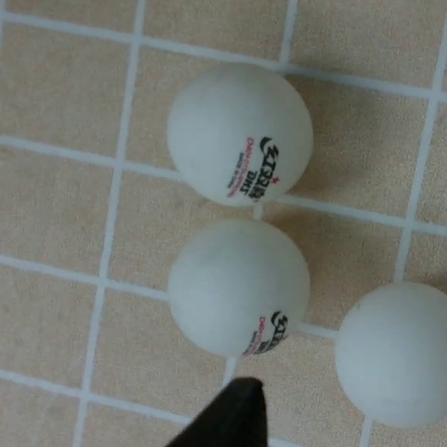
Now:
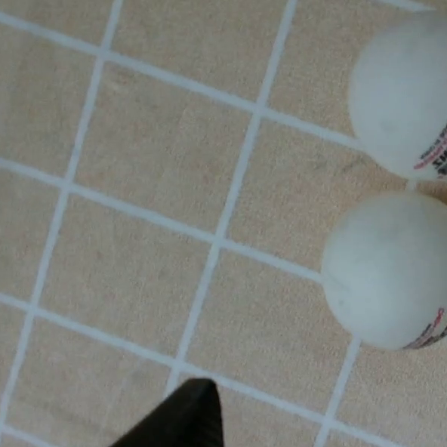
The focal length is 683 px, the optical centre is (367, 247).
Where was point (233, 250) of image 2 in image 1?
[116, 288]
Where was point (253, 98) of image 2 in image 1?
[112, 154]
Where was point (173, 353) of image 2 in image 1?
[79, 386]
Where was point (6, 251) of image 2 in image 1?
out of view
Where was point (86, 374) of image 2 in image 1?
[10, 414]
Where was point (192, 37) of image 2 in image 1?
[55, 110]
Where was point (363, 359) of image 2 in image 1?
[241, 369]
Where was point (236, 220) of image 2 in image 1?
[115, 261]
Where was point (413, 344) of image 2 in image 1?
[249, 350]
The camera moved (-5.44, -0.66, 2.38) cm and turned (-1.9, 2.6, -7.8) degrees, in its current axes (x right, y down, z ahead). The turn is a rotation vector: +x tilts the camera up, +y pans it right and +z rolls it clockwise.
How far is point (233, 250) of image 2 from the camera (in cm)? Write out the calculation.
In image 1: (116, 288)
Lens distortion: small
Without the rotation = (116, 288) rotated by (1.9, -2.6, 7.8) degrees = (79, 229)
Disparity in x = 79 - 233 = -154 px
Pixels from centre = 79 - 367 = -288 px
Depth = (focal length * move right - pixels from centre * move ahead) / disparity = (683 * (-5.44) - (-288) * 2.38) / (-154) = (-3715.52 - (-685.44)) / (-154) = -3030.08 / (-154) = 19.7 cm
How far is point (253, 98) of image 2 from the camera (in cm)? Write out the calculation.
In image 1: (112, 154)
Lens distortion: small
Without the rotation = (112, 154) rotated by (1.9, -2.6, 7.8) degrees = (92, 92)
Disparity in x = 92 - 253 = -161 px
Pixels from centre = 92 - 367 = -275 px
Depth = (focal length * move right - pixels from centre * move ahead) / disparity = (683 * (-5.44) - (-275) * 2.38) / (-161) = (-3715.52 - (-654.5)) / (-161) = -3061.02 / (-161) = 19.0 cm
